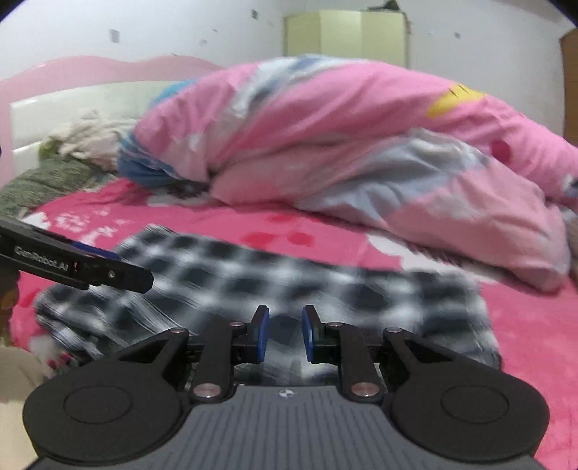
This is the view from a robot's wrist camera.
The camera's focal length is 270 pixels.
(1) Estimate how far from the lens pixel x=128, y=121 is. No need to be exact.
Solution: about 75 cm
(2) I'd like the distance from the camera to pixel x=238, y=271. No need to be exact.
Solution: about 30 cm
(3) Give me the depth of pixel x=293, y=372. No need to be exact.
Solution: about 18 cm
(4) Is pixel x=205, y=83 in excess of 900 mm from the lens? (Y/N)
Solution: N
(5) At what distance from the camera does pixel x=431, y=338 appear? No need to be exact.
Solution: about 19 cm
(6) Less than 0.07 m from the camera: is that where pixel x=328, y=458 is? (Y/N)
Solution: Y
